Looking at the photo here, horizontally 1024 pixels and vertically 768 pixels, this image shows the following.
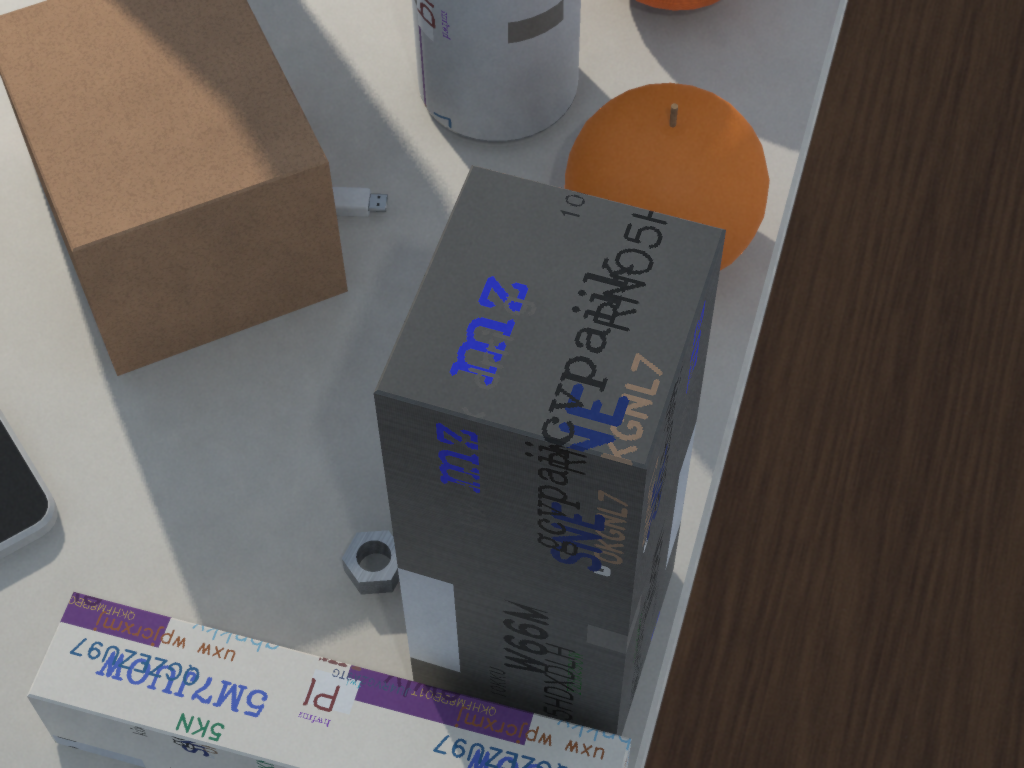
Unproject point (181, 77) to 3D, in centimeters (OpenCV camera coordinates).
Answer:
(-11.9, -11.0, 65.6)

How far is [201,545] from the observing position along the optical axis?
648 mm

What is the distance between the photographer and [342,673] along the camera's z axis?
0.58 meters

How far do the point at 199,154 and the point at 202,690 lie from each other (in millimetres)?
188

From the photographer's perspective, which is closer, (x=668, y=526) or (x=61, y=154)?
(x=668, y=526)

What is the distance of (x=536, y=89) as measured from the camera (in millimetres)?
716

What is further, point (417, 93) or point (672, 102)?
point (417, 93)

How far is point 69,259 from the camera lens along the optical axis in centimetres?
71.4

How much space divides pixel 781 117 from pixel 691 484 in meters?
0.18

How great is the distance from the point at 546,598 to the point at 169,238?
0.21 meters

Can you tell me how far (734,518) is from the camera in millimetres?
1583

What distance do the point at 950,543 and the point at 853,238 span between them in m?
0.33

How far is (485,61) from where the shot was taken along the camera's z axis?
69.7 cm

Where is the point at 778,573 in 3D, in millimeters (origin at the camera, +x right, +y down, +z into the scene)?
(227, 161, 1555)

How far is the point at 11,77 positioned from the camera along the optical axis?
0.66m

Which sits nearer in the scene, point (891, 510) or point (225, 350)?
point (225, 350)

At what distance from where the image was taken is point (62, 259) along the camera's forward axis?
2.342ft
